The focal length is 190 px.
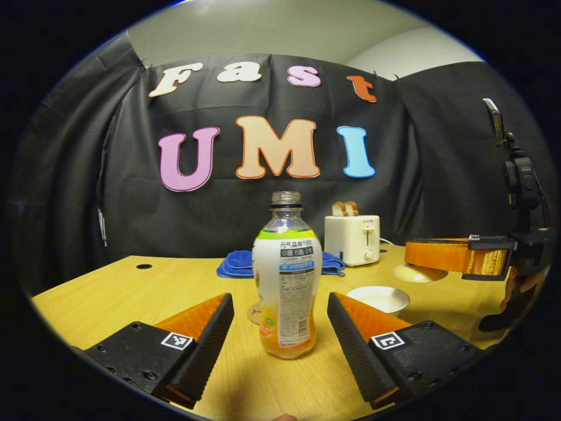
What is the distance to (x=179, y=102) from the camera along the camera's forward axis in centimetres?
62.3

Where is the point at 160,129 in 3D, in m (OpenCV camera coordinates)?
(-0.516, -0.398, 0.611)

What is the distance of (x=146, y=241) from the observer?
1.953 ft

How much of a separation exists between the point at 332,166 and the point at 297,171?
6.66 inches

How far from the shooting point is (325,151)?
2.479 feet

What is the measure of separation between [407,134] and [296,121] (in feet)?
2.19

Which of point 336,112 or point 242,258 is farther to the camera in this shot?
point 336,112

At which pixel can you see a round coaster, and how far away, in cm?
(253, 313), 24.1 cm

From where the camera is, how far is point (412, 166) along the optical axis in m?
0.82

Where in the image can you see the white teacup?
(378,298)

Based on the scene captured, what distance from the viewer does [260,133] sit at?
69.0 cm

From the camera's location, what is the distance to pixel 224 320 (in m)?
0.10

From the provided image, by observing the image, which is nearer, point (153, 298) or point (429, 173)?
point (153, 298)

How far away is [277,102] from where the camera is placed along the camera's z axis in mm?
713

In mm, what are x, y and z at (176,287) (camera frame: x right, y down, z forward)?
(-223, 185, 322)

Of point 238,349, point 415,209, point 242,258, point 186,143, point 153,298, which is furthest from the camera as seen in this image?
point 415,209

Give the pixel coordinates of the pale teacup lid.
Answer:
(419,273)

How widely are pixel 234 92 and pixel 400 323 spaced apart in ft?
3.15

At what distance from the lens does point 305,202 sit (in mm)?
731

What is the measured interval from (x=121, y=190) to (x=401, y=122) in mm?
1433

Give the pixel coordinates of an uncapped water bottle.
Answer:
(284, 275)
